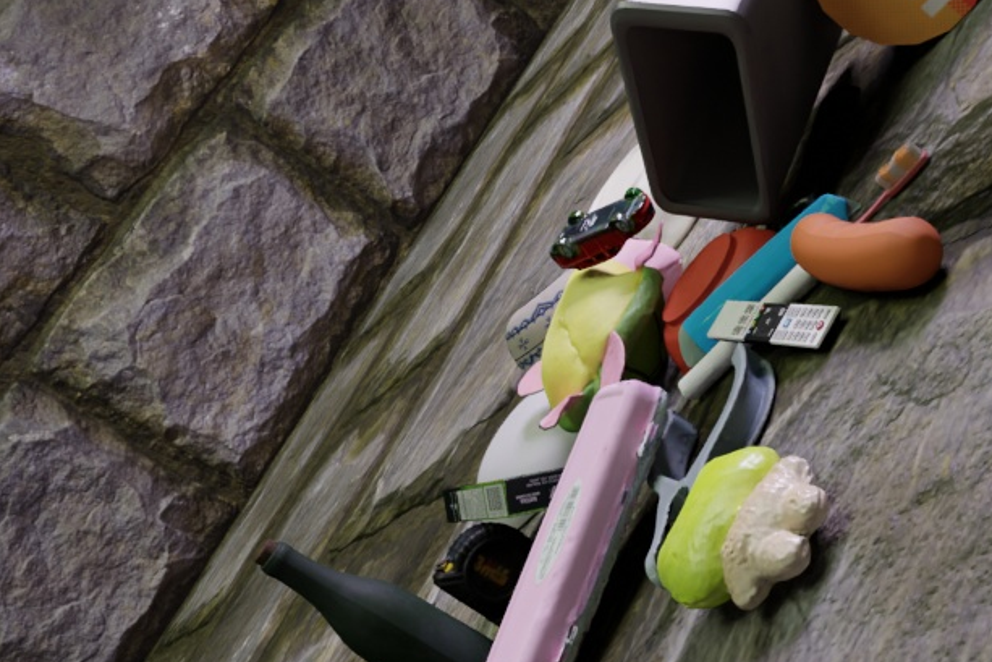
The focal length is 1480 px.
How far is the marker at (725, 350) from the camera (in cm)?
96.0
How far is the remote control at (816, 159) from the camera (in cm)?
106.5
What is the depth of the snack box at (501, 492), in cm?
105.3
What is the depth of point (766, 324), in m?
0.901
